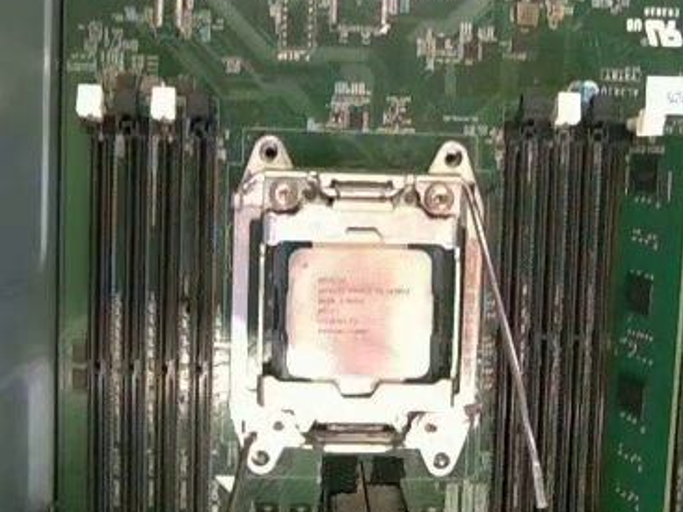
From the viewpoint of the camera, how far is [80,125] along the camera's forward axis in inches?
8.54

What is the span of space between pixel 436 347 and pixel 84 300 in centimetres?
10.7

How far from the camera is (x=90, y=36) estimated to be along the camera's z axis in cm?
21.5

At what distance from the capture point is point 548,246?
227mm

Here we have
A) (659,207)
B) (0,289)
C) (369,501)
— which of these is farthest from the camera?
(659,207)

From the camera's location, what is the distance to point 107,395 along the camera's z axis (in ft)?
0.730

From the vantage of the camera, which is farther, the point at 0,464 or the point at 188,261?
the point at 188,261

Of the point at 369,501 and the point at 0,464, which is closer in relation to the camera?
the point at 369,501

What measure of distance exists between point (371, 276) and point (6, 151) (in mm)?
106

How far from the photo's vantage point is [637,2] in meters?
0.224

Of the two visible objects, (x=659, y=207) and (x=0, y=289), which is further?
(x=659, y=207)

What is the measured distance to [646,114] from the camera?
0.207 meters

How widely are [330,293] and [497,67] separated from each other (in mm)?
85

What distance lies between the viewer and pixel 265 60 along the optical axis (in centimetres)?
21.9

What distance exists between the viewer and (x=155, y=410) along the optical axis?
227mm

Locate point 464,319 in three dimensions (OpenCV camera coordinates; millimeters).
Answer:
(38, 19, 230)

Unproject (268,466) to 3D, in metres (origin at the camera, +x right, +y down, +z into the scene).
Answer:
(-0.022, 0.064, 0.231)

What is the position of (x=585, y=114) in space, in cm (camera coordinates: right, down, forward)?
(7.0, -4.1, 21.2)

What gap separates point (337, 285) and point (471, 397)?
0.056 meters

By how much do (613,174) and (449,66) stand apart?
0.059 metres

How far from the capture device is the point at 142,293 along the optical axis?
22.2 centimetres

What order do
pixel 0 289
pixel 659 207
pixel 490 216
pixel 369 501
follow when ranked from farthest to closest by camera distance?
pixel 490 216, pixel 659 207, pixel 0 289, pixel 369 501

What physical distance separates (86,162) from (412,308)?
10.7 cm
